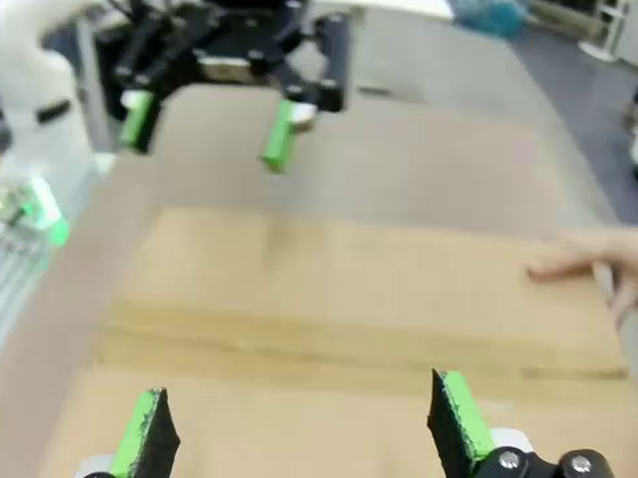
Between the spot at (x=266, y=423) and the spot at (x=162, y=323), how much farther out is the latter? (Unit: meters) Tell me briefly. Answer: Estimated 0.041 m.
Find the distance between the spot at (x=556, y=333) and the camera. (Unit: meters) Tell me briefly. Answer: About 0.291 m.
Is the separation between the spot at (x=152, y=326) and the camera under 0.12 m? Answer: no
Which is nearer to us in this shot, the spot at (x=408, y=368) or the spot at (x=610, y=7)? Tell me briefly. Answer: Closer: the spot at (x=408, y=368)
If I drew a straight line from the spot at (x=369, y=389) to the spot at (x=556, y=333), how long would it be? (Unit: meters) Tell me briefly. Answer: roughly 0.138 m
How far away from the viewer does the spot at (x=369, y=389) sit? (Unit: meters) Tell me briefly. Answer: 0.251 m, roughly.
